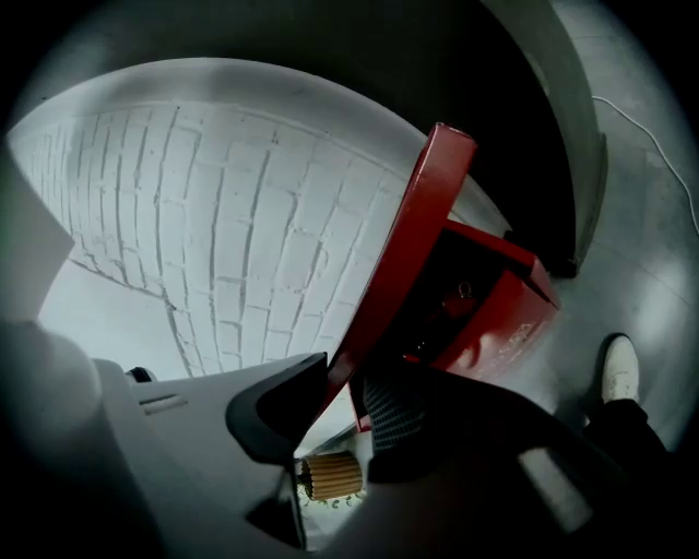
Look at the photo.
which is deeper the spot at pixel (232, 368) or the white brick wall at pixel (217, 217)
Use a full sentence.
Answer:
Of the two, the spot at pixel (232, 368) and the white brick wall at pixel (217, 217), the farther is the spot at pixel (232, 368).
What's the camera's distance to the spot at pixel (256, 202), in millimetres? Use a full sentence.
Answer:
The distance between the lens and the spot at pixel (256, 202) is 230 millimetres.
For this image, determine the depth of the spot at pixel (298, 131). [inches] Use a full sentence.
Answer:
The estimated depth of the spot at pixel (298, 131) from the camera is 7.5 inches.
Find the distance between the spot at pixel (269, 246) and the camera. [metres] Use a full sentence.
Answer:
Along the camera's viewing axis, the spot at pixel (269, 246) is 0.269 metres out.
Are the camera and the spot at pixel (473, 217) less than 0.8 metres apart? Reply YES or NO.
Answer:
YES
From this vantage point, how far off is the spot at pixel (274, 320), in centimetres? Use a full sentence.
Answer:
The spot at pixel (274, 320) lies at roughly 34.9 centimetres from the camera.
